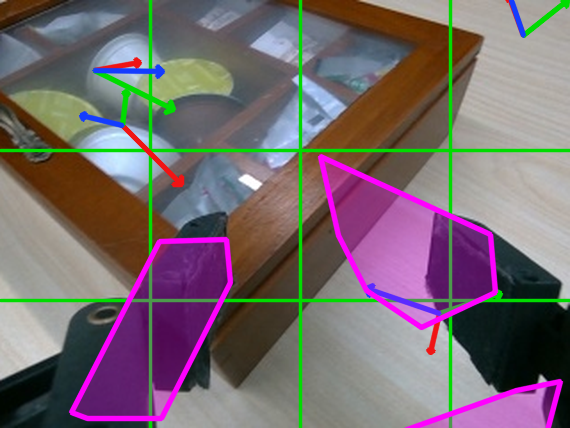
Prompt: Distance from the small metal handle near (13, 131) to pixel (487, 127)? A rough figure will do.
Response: 0.25m

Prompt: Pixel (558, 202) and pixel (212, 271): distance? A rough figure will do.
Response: 0.21m

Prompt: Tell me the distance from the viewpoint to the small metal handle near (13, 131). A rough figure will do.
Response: 0.16m

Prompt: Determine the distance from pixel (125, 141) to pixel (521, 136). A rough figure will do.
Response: 0.23m

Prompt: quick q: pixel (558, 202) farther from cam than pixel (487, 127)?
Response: Nope

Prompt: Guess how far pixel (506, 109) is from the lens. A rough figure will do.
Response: 0.25m

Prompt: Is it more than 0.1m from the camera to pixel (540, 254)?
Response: Yep

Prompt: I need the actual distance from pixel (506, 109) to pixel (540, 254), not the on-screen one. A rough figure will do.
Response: 0.11m

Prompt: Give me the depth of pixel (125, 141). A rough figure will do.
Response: 0.17m

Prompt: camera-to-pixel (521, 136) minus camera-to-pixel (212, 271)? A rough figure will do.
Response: 0.15m

